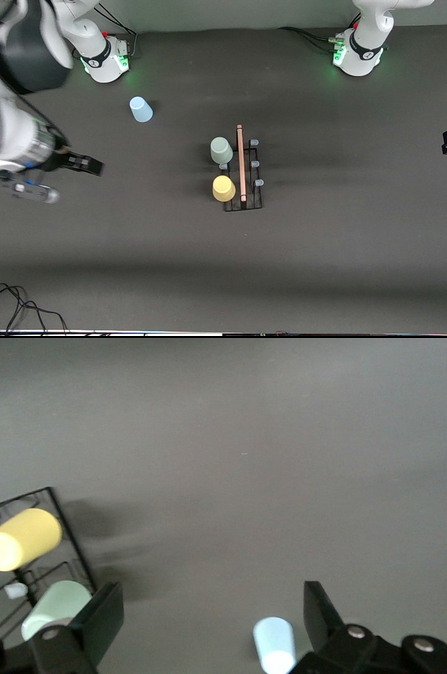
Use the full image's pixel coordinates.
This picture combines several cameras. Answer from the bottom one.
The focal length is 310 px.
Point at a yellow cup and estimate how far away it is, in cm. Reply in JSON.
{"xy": [19, 538], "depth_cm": 42.2}
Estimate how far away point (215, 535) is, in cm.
57.8
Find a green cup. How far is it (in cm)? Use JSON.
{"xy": [59, 606], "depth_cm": 46.2}
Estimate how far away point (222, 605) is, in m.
0.62
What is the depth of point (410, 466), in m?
0.55
